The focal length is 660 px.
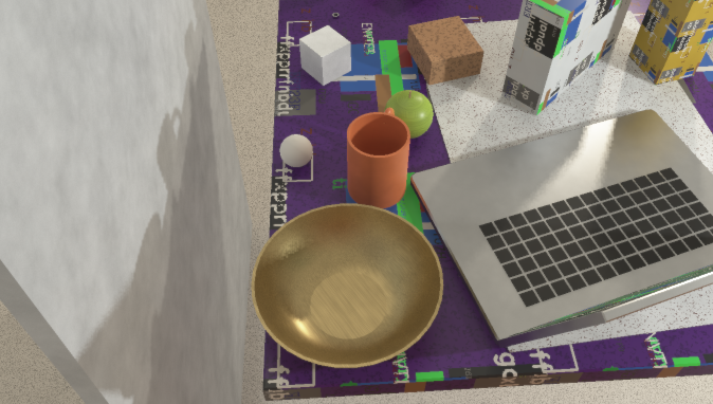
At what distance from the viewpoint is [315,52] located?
2.889 ft

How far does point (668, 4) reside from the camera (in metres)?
0.850

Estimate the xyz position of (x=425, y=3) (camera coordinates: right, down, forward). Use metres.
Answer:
(0.109, -0.312, 1.034)

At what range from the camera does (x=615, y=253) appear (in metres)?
0.721

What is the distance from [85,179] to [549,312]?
0.464 meters

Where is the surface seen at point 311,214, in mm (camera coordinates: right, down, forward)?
(-48, 13, 706)

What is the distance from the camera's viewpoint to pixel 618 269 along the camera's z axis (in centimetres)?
70.8

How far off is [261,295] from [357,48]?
0.452 meters

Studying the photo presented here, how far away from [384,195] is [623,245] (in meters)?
0.273

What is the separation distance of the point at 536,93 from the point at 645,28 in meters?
0.201

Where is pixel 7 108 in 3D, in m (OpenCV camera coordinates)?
(-0.233, -0.063, 0.451)

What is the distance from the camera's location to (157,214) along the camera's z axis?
80.8cm

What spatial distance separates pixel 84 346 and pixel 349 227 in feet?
0.939

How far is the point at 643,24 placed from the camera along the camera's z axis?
0.904 m

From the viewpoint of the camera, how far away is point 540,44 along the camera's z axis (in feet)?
2.628

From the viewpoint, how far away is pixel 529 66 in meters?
0.833

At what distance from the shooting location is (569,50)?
32.59 inches
